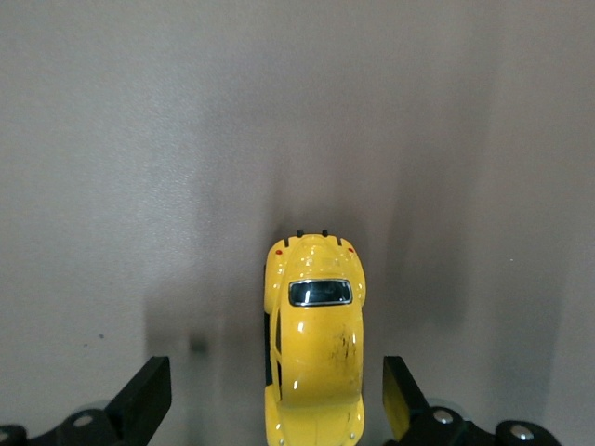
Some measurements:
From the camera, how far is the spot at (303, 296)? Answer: 14.5 cm
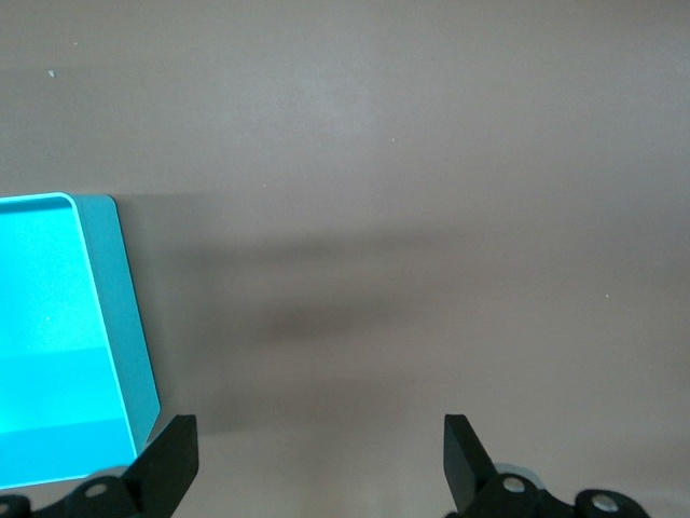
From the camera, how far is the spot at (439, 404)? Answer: 60.5 cm
